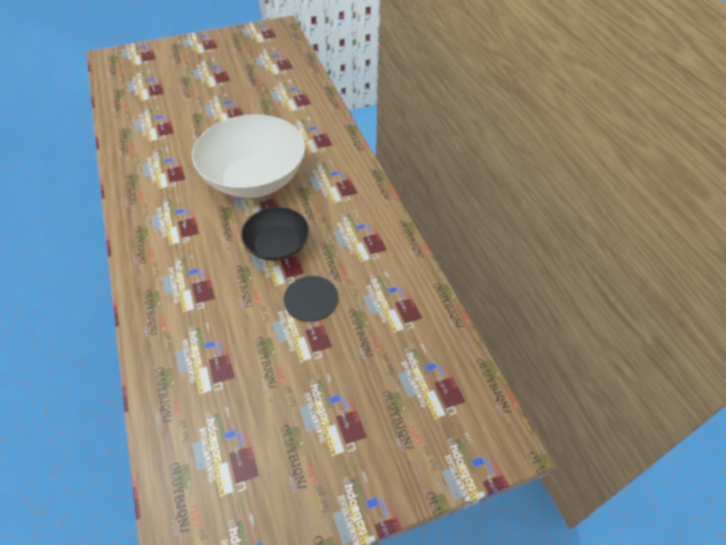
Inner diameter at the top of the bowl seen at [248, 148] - 8 in
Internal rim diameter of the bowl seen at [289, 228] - 4 in
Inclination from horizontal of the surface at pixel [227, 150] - 48 degrees
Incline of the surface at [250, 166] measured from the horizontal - 0 degrees
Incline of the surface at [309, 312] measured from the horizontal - 0 degrees
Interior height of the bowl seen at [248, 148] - 3 in
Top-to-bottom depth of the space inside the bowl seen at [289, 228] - 1 in
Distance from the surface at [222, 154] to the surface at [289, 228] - 9 in
